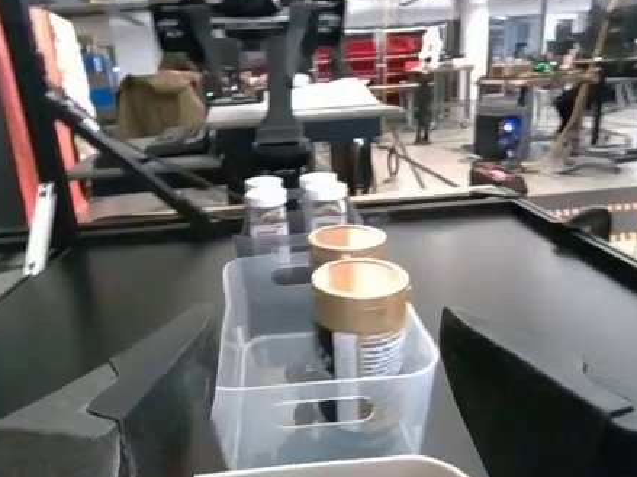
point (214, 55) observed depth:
41.5 cm
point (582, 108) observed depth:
420.4 cm
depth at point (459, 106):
456.6 cm
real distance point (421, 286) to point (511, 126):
390.9 cm
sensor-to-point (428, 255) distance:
63.9 cm
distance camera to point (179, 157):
113.7 cm
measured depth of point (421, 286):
55.1 cm
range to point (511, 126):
402.9 cm
